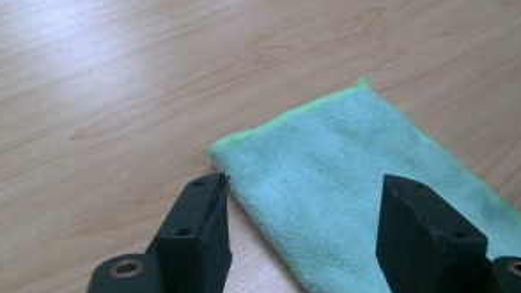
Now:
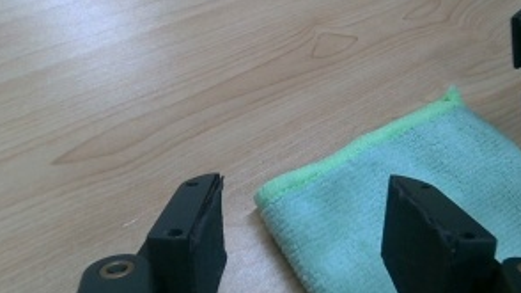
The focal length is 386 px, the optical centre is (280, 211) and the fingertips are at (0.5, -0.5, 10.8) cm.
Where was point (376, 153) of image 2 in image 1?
[296, 121]
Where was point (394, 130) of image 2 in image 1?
[311, 107]
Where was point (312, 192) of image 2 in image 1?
[248, 147]
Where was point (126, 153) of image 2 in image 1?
[120, 131]
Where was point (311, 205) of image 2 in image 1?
[247, 155]
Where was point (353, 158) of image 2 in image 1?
[279, 125]
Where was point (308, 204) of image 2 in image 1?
[245, 155]
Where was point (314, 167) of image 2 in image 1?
[250, 131]
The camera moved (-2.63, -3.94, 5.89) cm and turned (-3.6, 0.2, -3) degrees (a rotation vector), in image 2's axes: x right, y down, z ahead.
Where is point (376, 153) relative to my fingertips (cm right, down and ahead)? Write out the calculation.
Match in image 1: (296, 121)
Lens distortion: small
With the camera's turn undone = (296, 121) rotated by (3.6, -0.2, 3) degrees = (300, 96)
Shift in x = 300 - 376 = -76 px
Pixels from centre = 300 - 280 = 20 px
Depth = (focal length × move right - pixels from centre × move ahead) / shift = (386 × (-2.63) - 20 × 5.89) / (-76) = (-1015.18 - 117.8) / (-76) = -1132.98 / (-76) = 14.9 cm
Right of the camera = (x - centre x) × depth / focal length = (376 - 280) × 14.9 / 386 = 3.7 cm
Down from the camera = (y - centre y) × depth / focal length = (153 - 211) × 14.9 / 386 = -2.2 cm
From the fingertips = (right, down, depth) - fingertips = (3.7, -2.2, 14.9) - (0.5, -0.5, 10.8) = (3.2, -1.7, 4.1) cm
Between the fingers? no
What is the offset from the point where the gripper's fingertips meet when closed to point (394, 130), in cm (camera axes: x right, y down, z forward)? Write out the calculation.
Match in image 1: (311, 107)
Lens distortion: small
With the camera's turn undone = (311, 107) rotated by (3.6, -0.2, 3) degrees = (316, 82)
Shift in x = 316 - 394 = -78 px
Pixels from centre = 316 - 280 = 36 px
Depth = (focal length × move right - pixels from centre × move ahead) / shift = (386 × (-2.63) - 36 × 5.89) / (-78) = (-1015.18 - 212.04) / (-78) = -1227.22 / (-78) = 15.7 cm
Right of the camera = (x - centre x) × depth / focal length = (394 - 280) × 15.7 / 386 = 4.6 cm
Down from the camera = (y - centre y) × depth / focal length = (130 - 211) × 15.7 / 386 = -3.3 cm
From the fingertips = (right, down, depth) - fingertips = (4.6, -3.3, 15.7) - (0.5, -0.5, 10.8) = (4.1, -2.8, 4.9) cm
Between the fingers? no
